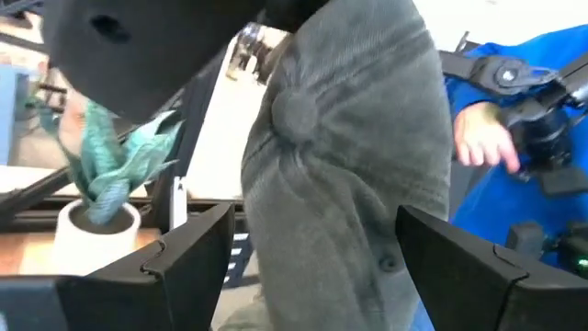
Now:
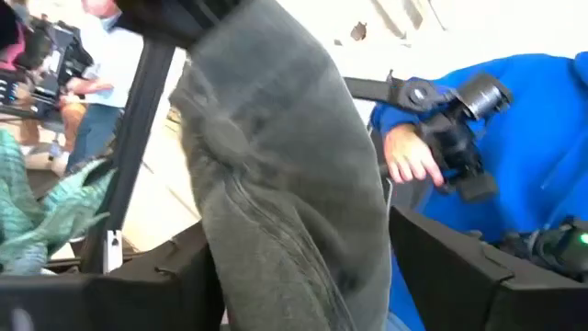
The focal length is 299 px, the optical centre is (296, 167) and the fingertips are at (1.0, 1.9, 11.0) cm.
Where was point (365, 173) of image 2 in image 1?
[438, 158]
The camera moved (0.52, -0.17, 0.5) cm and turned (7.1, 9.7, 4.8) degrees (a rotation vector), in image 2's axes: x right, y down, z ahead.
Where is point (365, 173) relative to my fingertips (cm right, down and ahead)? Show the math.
In image 1: (438, 158)
Lens distortion: too large to triangulate
Depth by eye ≈ 10.4 cm
Right of the camera = (x − centre x) × depth / focal length = (365 − 296) × 10.4 / 299 = 2.4 cm
Down from the camera = (y − centre y) × depth / focal length = (173 − 167) × 10.4 / 299 = 0.2 cm
From the fingertips = (right, down, depth) − fingertips = (2.4, 0.2, 10.4) − (1.0, 1.9, 11.0) = (1.4, -1.7, -0.6) cm
Is that point where the fingertips would close? maybe
